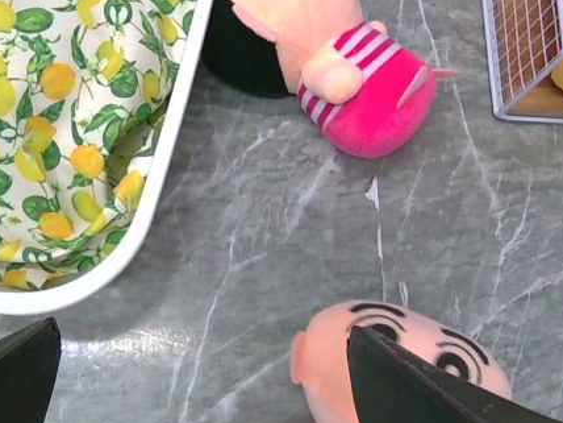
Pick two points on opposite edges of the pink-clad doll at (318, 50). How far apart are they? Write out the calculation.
Physical size ≈ 6.9 cm
Opposite edges: (287, 84), (361, 5)
Size in pixels = √((361 - 287)² + (84 - 5)²) = 108 px
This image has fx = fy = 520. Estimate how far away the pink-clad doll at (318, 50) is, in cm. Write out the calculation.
Distance from the camera = focal length × physical size / size in pixels = 520 × 6.9 / 108 = 33.2 cm
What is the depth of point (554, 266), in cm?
37.9
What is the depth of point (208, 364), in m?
0.36
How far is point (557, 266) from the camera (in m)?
0.38
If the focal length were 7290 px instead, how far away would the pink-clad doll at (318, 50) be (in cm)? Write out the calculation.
Distance from the camera = focal length × physical size / size in pixels = 7290 × 6.9 / 108 = 465.8 cm
